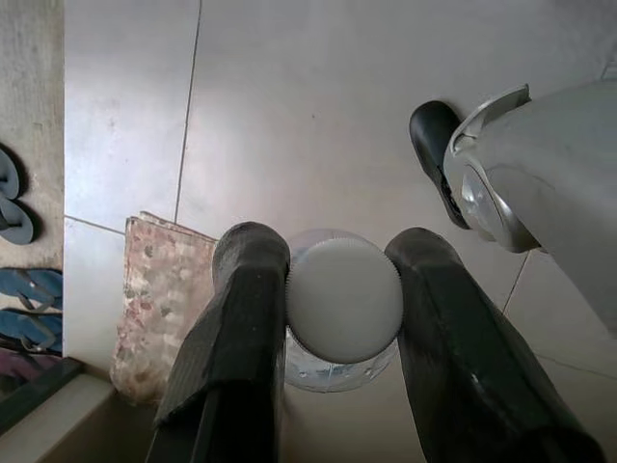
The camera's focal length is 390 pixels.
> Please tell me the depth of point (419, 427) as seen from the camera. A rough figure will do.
8 cm
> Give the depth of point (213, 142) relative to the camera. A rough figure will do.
65 cm
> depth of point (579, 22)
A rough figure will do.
51 cm
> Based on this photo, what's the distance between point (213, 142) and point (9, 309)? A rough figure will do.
72 cm
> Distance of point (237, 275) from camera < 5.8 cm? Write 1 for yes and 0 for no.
0
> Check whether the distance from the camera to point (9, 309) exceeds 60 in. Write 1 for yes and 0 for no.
0
